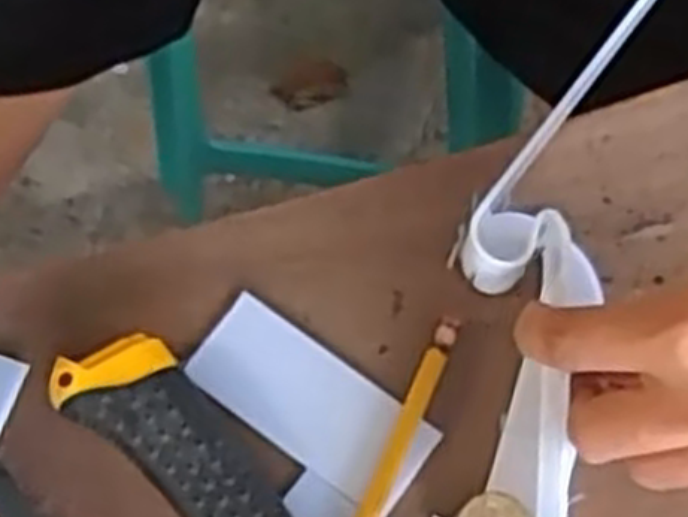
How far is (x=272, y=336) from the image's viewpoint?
449mm

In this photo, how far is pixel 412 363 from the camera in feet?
1.459

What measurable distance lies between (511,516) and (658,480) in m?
0.057

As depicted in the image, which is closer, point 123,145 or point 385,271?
point 385,271

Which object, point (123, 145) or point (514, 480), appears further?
point (123, 145)

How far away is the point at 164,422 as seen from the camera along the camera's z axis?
42.1cm

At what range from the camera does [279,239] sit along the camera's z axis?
1.508 ft

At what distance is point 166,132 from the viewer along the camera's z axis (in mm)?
1141

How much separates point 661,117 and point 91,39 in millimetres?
271

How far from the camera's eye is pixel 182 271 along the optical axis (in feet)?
1.500

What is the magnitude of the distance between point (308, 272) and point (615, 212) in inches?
4.80

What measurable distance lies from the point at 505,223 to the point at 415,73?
0.869 metres

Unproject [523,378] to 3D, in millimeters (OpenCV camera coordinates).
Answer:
(67, 45, 440)

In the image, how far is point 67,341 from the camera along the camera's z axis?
1.471 feet

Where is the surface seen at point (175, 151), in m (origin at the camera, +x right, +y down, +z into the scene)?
(-0.161, -0.102, 1.157)

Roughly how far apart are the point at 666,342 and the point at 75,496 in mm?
218

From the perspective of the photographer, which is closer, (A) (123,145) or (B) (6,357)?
(B) (6,357)

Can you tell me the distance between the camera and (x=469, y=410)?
0.440 m

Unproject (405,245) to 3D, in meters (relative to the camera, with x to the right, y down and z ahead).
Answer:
(0.024, -0.005, 0.458)

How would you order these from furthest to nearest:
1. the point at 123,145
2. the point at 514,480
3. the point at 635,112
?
the point at 123,145, the point at 635,112, the point at 514,480

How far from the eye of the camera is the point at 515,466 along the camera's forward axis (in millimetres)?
429

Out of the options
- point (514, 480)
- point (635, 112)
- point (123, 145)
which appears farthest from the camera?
point (123, 145)

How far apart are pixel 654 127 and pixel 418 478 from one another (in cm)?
16.8
